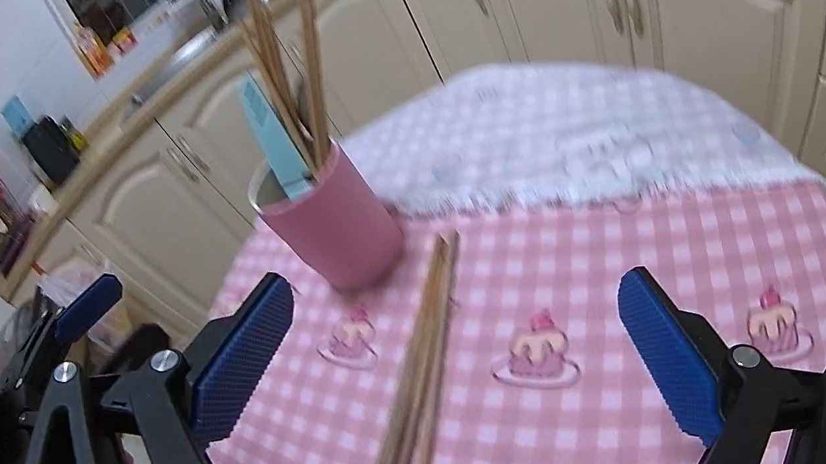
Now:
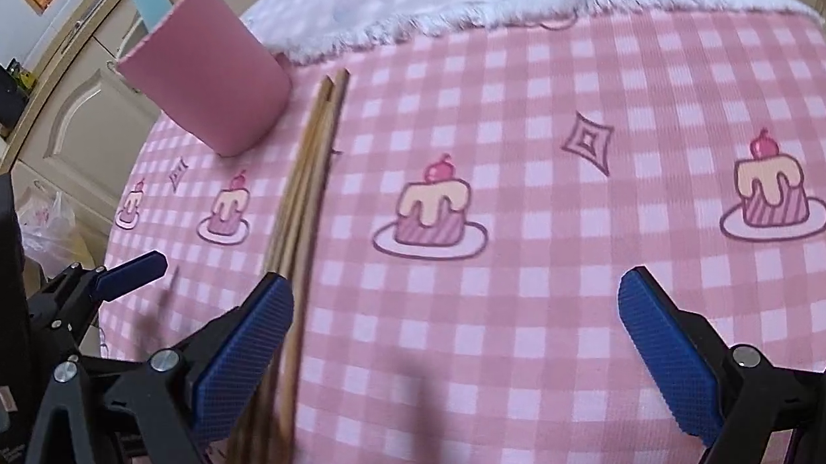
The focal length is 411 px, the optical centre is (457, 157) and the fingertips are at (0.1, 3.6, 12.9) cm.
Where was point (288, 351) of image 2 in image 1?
[422, 451]
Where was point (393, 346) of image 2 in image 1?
[509, 445]
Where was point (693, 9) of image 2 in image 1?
[728, 191]
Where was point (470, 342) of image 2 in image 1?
[567, 441]
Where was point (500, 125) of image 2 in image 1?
[586, 289]
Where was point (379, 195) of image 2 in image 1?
[494, 338]
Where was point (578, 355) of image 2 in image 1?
[640, 444]
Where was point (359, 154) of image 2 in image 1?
[476, 306]
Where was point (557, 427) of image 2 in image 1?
out of view
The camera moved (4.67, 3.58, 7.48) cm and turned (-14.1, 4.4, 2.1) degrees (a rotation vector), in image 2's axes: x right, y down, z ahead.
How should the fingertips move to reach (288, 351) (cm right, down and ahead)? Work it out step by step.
Same point in image 1: (422, 451)
Lens distortion: too large to triangulate
Estimated depth ≈ 16.7 cm
Right of the camera ≈ -8.0 cm
Down from the camera ≈ 9.2 cm
Offset = (right, down, depth) - fingertips = (-8.0, 9.2, 16.7) - (0.1, 3.6, 12.9) = (-8.1, 5.6, 3.8) cm
Between the fingers? no
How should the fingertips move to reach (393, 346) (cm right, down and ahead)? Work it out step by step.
Same point in image 1: (509, 445)
Lens distortion: too large to triangulate
Estimated depth ≈ 15.8 cm
Right of the camera ≈ -2.7 cm
Down from the camera ≈ 7.9 cm
Offset = (right, down, depth) - fingertips = (-2.7, 7.9, 15.8) - (0.1, 3.6, 12.9) = (-2.8, 4.3, 2.9) cm
Between the fingers? no
